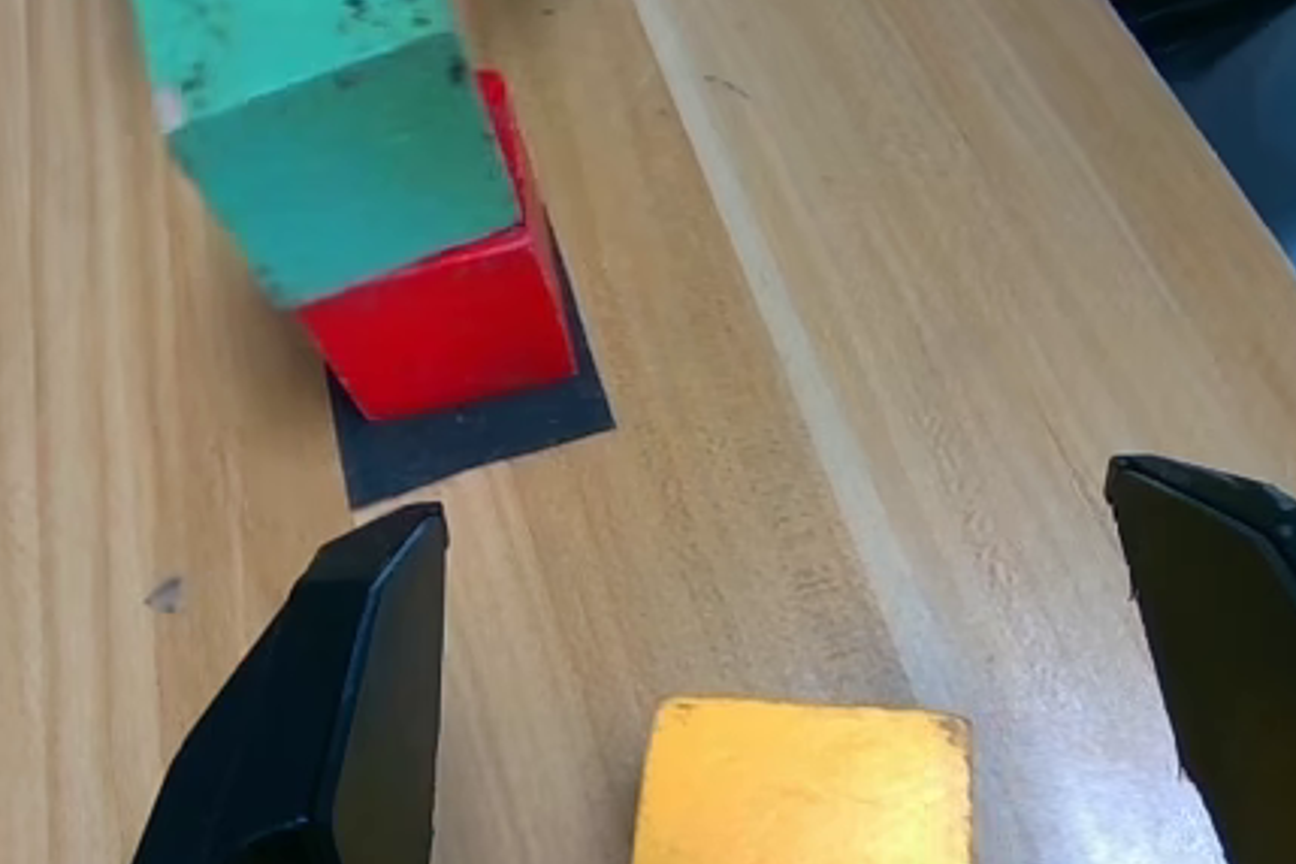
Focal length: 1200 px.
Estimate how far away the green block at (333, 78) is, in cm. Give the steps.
Physical size ~ 3.9 cm
Endpoints: (171, 136), (458, 35)
Size in the image = sqrt((458 - 171)**2 + (136 - 35)**2) = 304 px
Depth = focal length * physical size / size in the image = 1200 * 3.9 / 304 = 15.4 cm
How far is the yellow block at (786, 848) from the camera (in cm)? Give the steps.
Physical size ~ 3.8 cm
Endpoints: (635, 848), (968, 848)
Size in the image = 968 - 635 = 333 px
Depth = focal length * physical size / size in the image = 1200 * 3.8 / 333 = 13.7 cm
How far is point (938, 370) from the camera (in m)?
0.209
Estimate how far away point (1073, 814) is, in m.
0.170
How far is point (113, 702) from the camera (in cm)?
19.9
